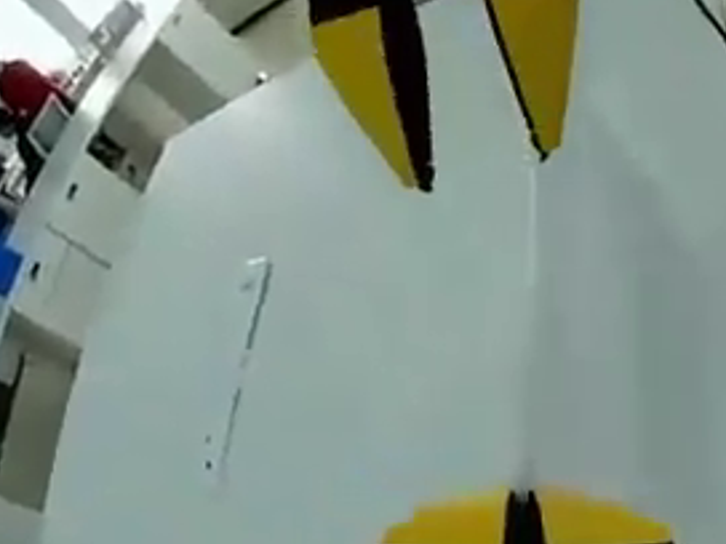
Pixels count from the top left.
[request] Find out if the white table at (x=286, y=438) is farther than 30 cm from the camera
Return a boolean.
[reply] True
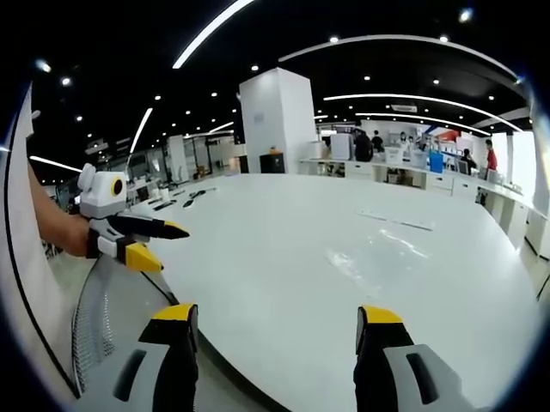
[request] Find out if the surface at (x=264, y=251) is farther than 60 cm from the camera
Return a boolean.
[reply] False
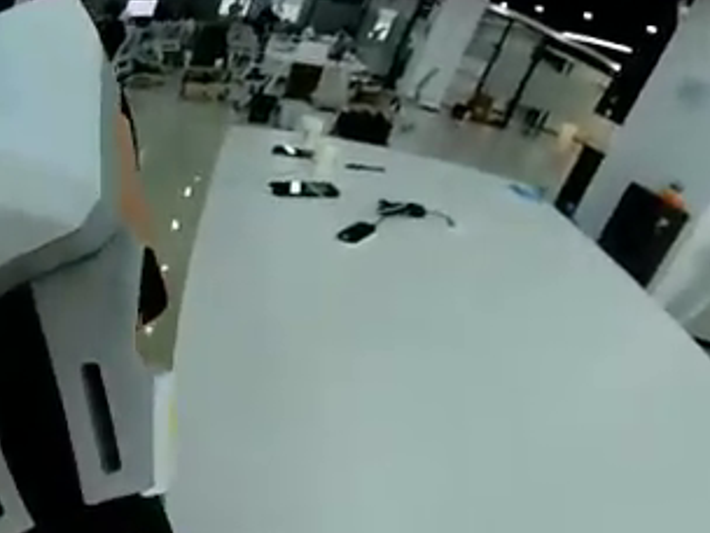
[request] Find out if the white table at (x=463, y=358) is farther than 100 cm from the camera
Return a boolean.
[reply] False
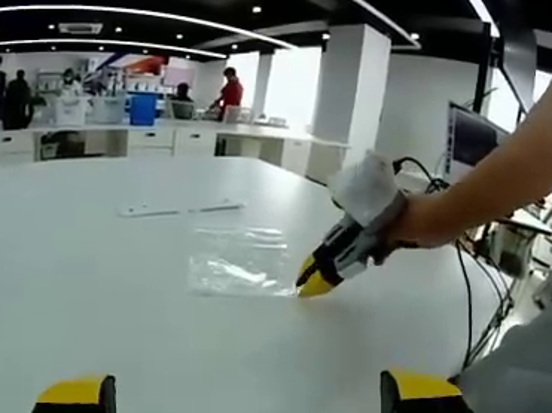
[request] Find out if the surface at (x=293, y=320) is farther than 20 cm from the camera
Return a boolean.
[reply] True
